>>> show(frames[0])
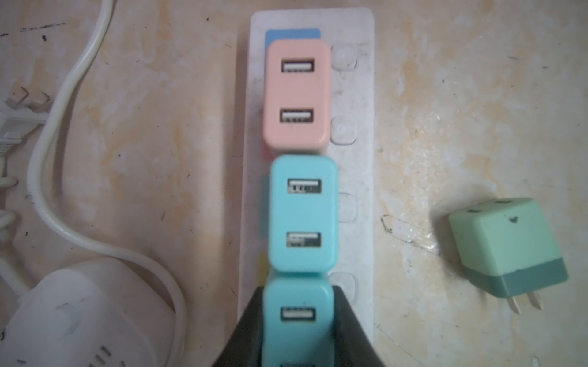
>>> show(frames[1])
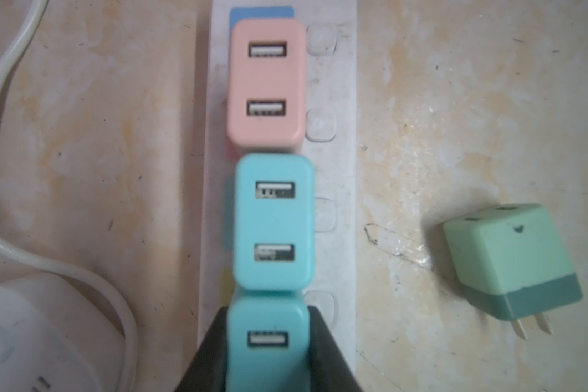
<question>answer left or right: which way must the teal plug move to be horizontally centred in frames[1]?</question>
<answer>left</answer>
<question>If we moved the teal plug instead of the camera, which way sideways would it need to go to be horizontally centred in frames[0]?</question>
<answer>left</answer>
